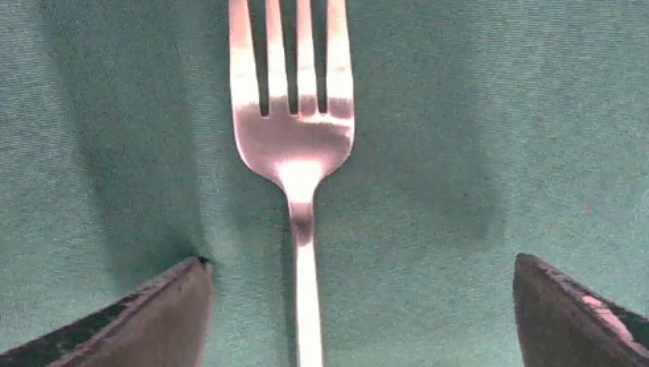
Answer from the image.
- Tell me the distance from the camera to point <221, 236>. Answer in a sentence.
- In this image, the depth of point <221, 236> is roughly 5.7 inches.
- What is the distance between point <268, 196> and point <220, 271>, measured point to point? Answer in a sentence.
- The distance from point <268, 196> to point <220, 271> is 1.0 inches.
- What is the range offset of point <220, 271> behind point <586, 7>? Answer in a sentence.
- The offset in depth of point <220, 271> relative to point <586, 7> is 1.1 inches.
